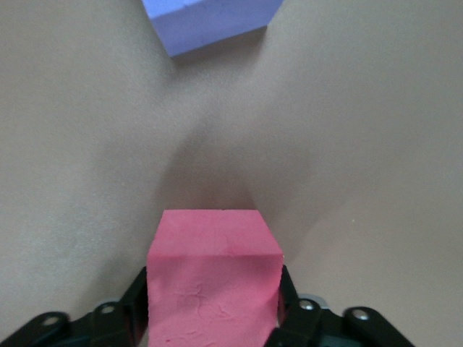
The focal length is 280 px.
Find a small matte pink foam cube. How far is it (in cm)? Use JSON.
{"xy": [214, 264], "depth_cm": 11.8}
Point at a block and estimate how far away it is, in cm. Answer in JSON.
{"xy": [187, 25], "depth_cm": 11.6}
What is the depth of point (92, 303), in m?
0.180
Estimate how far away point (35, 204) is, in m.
0.164
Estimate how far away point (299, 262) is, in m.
0.190
